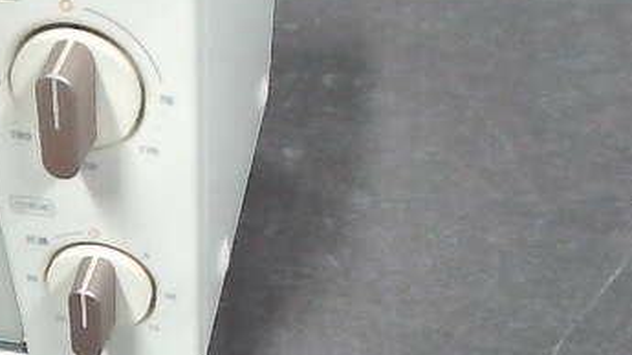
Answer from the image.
object width the knob at (81,88): 0.028 meters
